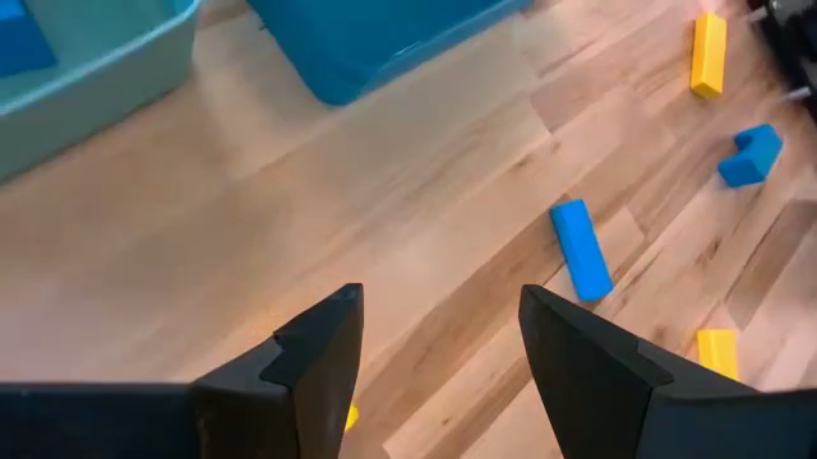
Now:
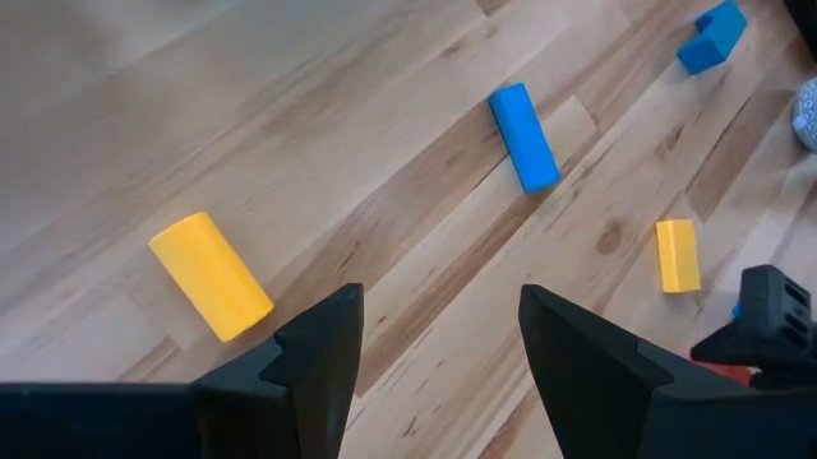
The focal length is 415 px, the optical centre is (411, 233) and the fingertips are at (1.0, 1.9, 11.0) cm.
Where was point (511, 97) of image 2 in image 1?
[570, 211]
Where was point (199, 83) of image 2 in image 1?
[305, 193]
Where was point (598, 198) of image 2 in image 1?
[645, 305]
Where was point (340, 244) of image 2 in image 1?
[414, 346]
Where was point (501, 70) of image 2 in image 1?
[561, 183]
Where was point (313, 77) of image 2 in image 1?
[401, 189]
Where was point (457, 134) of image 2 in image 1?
[521, 243]
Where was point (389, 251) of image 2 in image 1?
[456, 355]
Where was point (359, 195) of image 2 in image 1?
[433, 300]
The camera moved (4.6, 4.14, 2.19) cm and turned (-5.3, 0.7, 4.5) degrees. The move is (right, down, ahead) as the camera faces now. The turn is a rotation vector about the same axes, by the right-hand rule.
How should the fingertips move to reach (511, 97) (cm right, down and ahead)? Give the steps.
Same point in image 1: (570, 211)
Lens distortion: small
Corrected for the turn = (570, 211) rotated by (5.3, -0.7, -4.5) degrees = (562, 160)
Shift in y = 160 − 97 = 63 px
Pixels from centre = 160 − 233 = -73 px
Depth = (focal length × move down − pixels from centre × move ahead) / shift = (415 × 4.14 − (-73) × 2.19) / 63 = (1718.1 − (-159.87)) / 63 = 1877.97 / 63 = 29.8 cm
Right of the camera = (x − centre x) × depth / focal length = (511 − 411) × 29.8 / 415 = 7.2 cm
Down from the camera = (y − centre y) × depth / focal length = (97 − 233) × 29.8 / 415 = -9.8 cm
From the fingertips = (right, down, depth) − fingertips = (7.2, -9.8, 29.8) − (1.0, 1.9, 11.0) = (6.2, -11.7, 18.8) cm
Between the fingers? no
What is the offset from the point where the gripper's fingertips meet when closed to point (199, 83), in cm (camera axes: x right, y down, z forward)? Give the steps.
Same point in image 1: (305, 193)
Lens distortion: small
Corrected for the turn = (305, 193) rotated by (5.3, -0.7, -4.5) degrees = (294, 162)
Shift in x = 294 − 199 = 95 px
Pixels from centre = 294 − 411 = -117 px
Depth = (focal length × move right − pixels from centre × move ahead) / shift = (415 × 4.6 − (-117) × 2.19) / 95 = (1909 − (-256.23)) / 95 = 2165.23 / 95 = 22.8 cm
Right of the camera = (x − centre x) × depth / focal length = (199 − 411) × 22.8 / 415 = -11.6 cm
Down from the camera = (y − centre y) × depth / focal length = (83 − 233) × 22.8 / 415 = -8.2 cm
From the fingertips = (right, down, depth) − fingertips = (-11.6, -8.2, 22.8) − (1.0, 1.9, 11.0) = (-12.6, -10.1, 11.8) cm
Between the fingers? no
